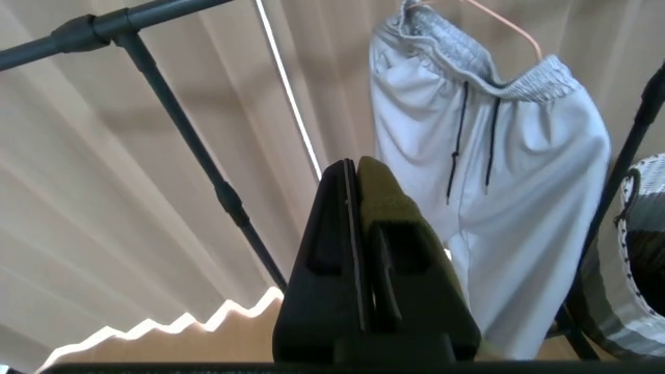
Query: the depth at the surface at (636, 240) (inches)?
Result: 39.8
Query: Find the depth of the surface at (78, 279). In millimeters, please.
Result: 1098
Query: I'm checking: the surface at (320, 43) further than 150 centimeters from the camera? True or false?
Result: false
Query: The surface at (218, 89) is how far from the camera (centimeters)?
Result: 74.5
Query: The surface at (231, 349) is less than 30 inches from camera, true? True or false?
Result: false
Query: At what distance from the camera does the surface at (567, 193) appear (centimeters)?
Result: 41.4
